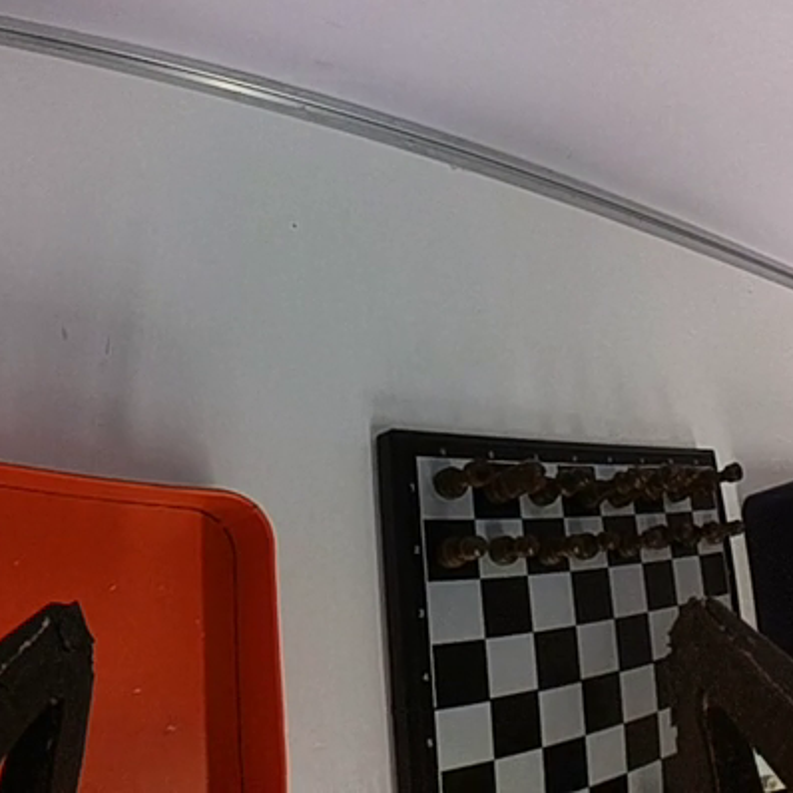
Does the part of the board at pixel (527, 672) lie within pixel columns width / 2 to width? Return JSON.
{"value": "yes"}
Compared with the right side of the image, does the left side show less or more of the board at pixel (527, 672)? Return JSON.
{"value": "less"}
